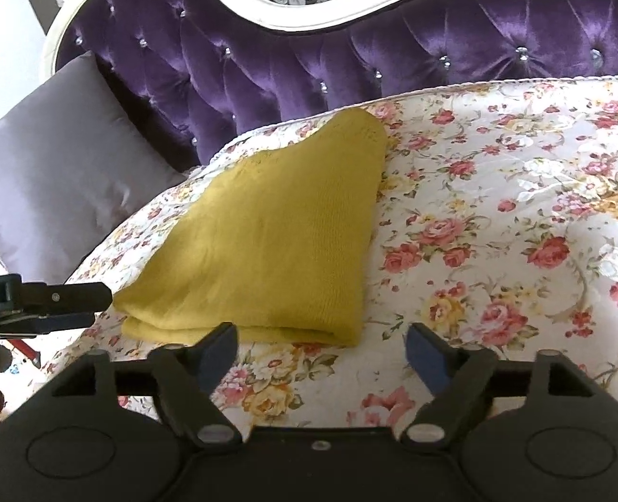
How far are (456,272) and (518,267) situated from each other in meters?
0.035

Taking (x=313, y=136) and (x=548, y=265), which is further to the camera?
(x=313, y=136)

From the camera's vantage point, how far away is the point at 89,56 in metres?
0.527

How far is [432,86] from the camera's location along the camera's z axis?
0.380 meters

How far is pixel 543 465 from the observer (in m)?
0.041

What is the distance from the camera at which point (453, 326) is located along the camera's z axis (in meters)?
0.159

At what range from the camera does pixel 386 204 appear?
0.848 ft

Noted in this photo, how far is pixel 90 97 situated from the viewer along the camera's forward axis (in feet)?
1.665

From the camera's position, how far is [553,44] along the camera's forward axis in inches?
10.06

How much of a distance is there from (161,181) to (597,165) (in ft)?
1.980

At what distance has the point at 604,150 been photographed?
0.189 metres

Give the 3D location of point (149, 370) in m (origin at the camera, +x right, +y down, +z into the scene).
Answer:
(-0.040, 0.029, 0.078)

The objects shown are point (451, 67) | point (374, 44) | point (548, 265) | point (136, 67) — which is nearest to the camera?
point (548, 265)

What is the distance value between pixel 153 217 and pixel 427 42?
0.443 meters

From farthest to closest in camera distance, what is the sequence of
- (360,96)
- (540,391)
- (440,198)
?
(360,96)
(440,198)
(540,391)

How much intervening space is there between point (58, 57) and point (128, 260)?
0.563m

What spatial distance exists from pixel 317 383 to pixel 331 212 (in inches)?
4.60

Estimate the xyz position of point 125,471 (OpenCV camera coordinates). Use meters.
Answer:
(-0.030, 0.036, 0.044)

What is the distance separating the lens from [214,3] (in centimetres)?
49.8

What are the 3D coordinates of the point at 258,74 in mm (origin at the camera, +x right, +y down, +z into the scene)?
(-84, -287, 527)

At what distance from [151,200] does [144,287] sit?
0.338 meters

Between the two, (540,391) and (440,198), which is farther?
(440,198)

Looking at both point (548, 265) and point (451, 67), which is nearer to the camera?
point (548, 265)
